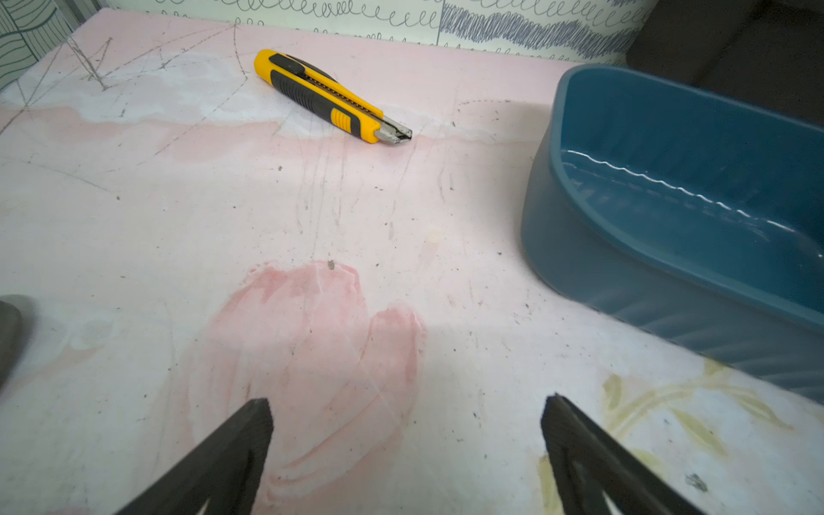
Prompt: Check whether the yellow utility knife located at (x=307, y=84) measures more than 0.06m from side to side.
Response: No.

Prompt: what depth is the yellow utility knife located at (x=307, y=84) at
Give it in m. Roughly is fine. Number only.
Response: 0.23

